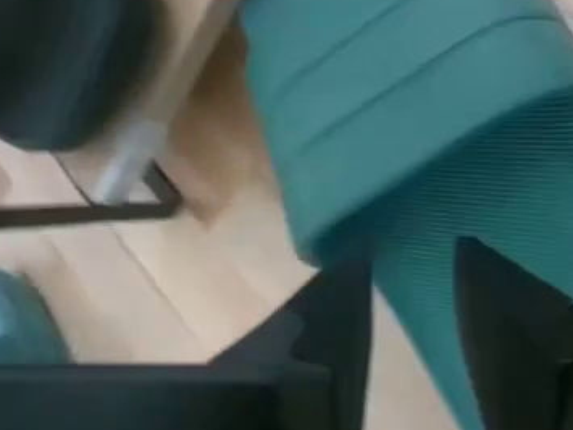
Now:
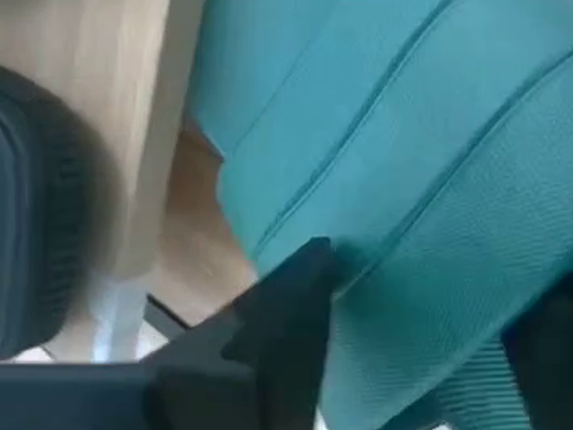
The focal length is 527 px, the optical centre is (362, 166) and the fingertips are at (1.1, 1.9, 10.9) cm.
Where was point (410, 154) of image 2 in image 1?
[383, 62]
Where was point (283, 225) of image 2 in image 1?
[288, 90]
